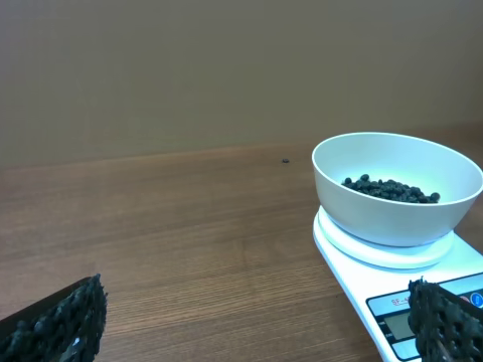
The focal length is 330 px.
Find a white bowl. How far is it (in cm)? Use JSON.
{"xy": [398, 157], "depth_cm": 39.9}
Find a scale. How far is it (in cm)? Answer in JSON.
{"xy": [374, 267], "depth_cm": 30.8}
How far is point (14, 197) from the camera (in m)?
0.47
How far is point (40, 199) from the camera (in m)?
0.46
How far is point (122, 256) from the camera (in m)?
0.36
